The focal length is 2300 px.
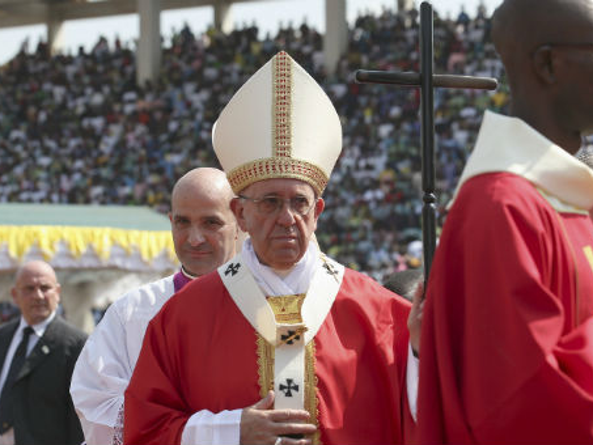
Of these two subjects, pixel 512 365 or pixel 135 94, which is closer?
pixel 512 365

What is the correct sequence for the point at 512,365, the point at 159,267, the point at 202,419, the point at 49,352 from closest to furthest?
the point at 512,365, the point at 202,419, the point at 49,352, the point at 159,267

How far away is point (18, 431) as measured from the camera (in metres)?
13.1

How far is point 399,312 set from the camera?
21.9 feet

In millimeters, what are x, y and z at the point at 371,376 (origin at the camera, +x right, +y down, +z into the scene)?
(209, 432, 6447)

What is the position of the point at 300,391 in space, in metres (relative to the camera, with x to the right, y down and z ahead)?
(0.01, 0.47, 6.40)

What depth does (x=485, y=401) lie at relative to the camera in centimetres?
430

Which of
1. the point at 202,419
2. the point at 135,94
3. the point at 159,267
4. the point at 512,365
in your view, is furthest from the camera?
the point at 135,94

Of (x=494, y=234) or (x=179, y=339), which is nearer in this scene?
(x=494, y=234)

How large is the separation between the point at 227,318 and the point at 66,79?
56.1 m

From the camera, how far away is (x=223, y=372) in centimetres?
639

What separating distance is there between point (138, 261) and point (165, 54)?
3265cm

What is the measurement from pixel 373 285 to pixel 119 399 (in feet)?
4.77

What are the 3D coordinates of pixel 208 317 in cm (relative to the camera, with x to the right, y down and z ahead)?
(-25, 27, 657)

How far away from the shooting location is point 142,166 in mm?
52357

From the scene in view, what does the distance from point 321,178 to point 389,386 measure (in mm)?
810

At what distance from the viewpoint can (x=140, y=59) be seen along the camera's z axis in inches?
2337

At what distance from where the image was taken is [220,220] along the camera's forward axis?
861 centimetres

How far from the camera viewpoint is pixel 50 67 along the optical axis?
6393cm

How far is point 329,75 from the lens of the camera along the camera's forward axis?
52.9m

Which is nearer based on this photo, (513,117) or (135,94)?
(513,117)

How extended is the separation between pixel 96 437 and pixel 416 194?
3350 centimetres

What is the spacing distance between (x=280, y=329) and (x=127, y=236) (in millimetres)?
22223
